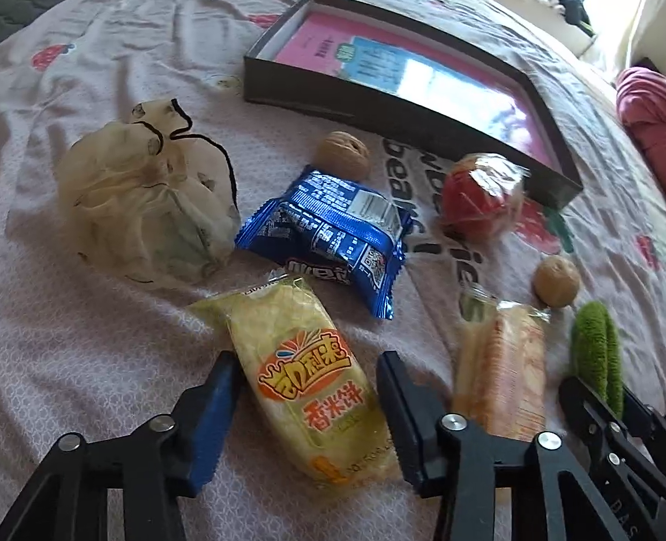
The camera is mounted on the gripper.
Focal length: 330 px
(1) Depth estimate for the point at (x=395, y=415), please. A rough figure will do. Write numbers in words.
Solution: Nine centimetres.
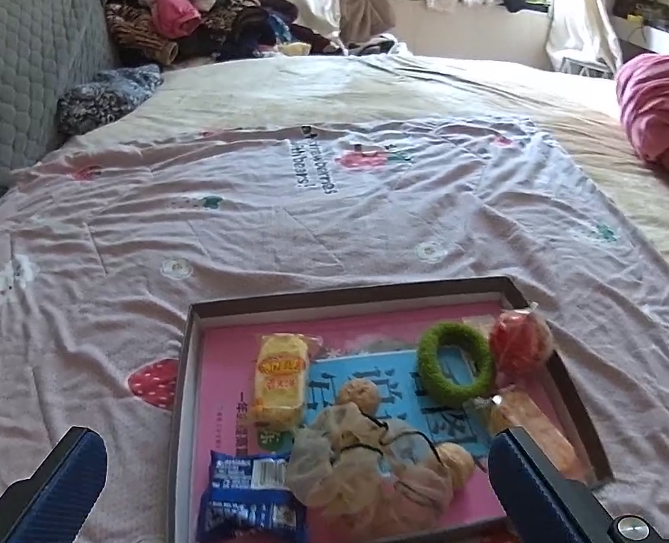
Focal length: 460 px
(2) Depth estimate for the point at (x=287, y=538), please. A rough figure will do. Write numbers in words.
Solution: Twenty-four centimetres.
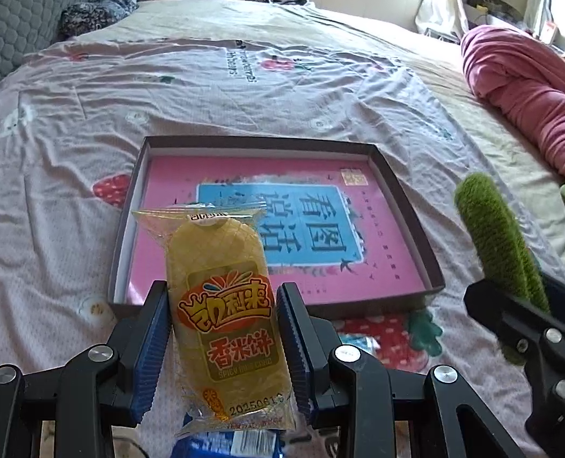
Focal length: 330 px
(3) Depth estimate for the point at (x=70, y=307), please. A rough figure will do. Write numbers in words.
Solution: Twenty-four centimetres.
